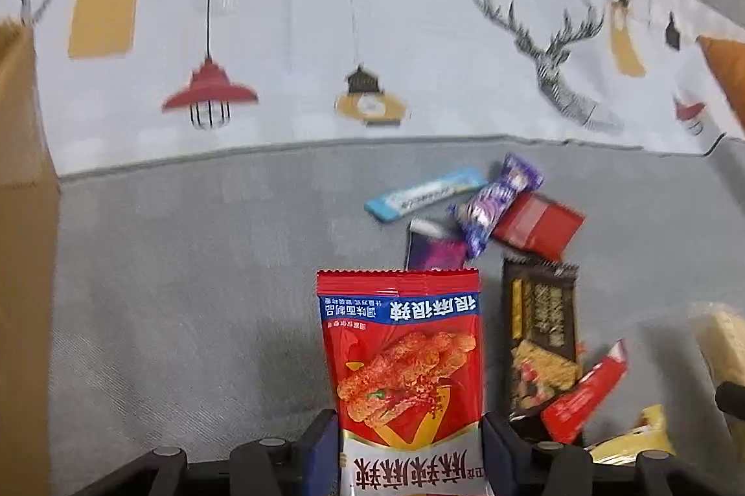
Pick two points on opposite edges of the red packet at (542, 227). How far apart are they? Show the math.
Actual size ~ 5.3 cm
Edge pixels: (505, 211), (569, 240)
Apparent size = sqrt((569 - 505)**2 + (240 - 211)**2) = 70 px
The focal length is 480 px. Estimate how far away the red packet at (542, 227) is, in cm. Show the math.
Distance from the camera = focal length * actual size / apparent size = 480 * 5.3 / 70 = 36.3 cm
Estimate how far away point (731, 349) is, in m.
0.25
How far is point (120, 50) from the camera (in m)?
0.31
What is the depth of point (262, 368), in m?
0.23
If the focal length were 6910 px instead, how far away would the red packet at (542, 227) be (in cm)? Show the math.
Distance from the camera = focal length * actual size / apparent size = 6910 * 5.3 / 70 = 523.2 cm
